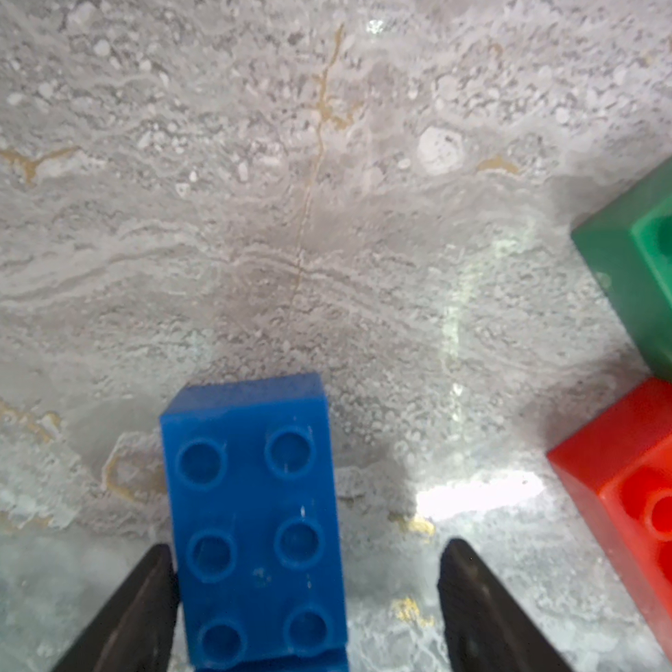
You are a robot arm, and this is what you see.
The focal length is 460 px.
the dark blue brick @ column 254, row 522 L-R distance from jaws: 1.1 centimetres left.
